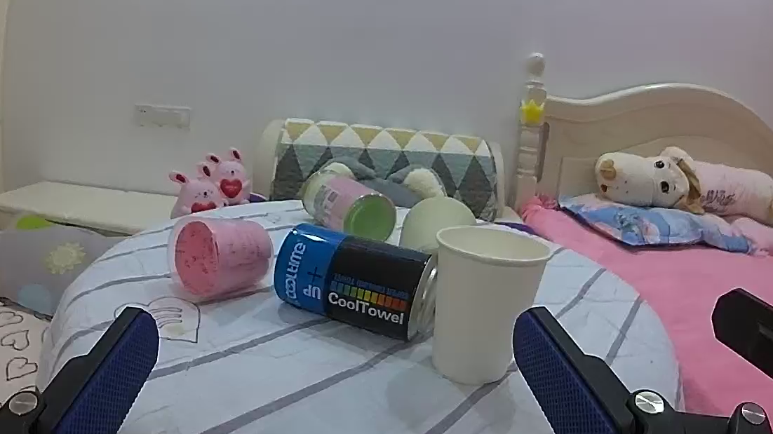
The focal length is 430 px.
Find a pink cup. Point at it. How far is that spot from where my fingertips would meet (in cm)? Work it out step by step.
Where the fingertips would meet: pixel (332, 298), depth ≈ 13.1 cm
Pink cup: pixel (219, 257), depth ≈ 29.6 cm
Forward = object depth - fingertip depth = 29.6 - 13.1 = 16.5 cm
Right of the fingertips ≈ -8.0 cm
Down from the fingertips ≈ 1.6 cm
Total distance = √(forward² + right² + down²) = √(16.5² + (-8.0)² + 1.6²) = 18.4 cm
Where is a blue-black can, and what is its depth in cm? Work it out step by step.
Pixel: (375, 286)
Edge pixels: (346, 322), (367, 239)
Size in pixels = √((367 - 346)² + (322 - 239)²) = 86 px
Actual size ≈ 6.0 cm
Distance from the camera = focal length × actual size / size in pixels = 430 × 6.0 / 86 = 30.0 cm
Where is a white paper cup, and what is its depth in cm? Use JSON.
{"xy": [488, 276], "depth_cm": 21.5}
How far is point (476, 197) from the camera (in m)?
1.19
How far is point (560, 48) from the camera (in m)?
1.27
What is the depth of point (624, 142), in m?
1.27
